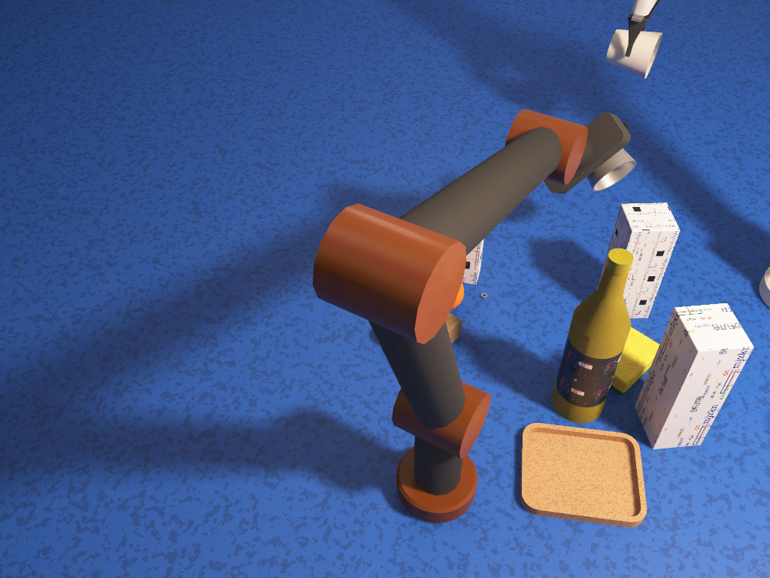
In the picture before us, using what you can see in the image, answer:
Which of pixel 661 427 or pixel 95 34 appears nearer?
pixel 661 427

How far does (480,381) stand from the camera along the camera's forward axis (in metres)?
1.113

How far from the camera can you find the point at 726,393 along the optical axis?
0.937 m

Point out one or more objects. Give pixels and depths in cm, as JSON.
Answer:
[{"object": "tray", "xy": [582, 475], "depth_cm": 99.1}, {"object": "bottle", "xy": [594, 345], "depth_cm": 93.4}]

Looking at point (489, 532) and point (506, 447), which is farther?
point (506, 447)

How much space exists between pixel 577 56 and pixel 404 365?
1.475 metres

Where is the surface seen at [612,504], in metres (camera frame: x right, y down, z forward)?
(0.308, 0.292, 0.959)

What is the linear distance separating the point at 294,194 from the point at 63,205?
468 mm

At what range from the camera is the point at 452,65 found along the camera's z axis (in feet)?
6.029

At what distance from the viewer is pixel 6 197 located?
1.463 meters

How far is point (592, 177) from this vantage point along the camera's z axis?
114.0 cm

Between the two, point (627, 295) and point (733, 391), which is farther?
point (627, 295)

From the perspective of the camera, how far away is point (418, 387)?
2.285 ft

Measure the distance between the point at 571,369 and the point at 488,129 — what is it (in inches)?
31.16

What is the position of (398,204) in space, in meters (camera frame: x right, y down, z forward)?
(0.027, -0.171, 1.431)

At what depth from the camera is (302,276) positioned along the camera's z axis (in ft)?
4.218

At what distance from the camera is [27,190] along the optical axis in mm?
1479

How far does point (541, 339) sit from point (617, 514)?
316 mm
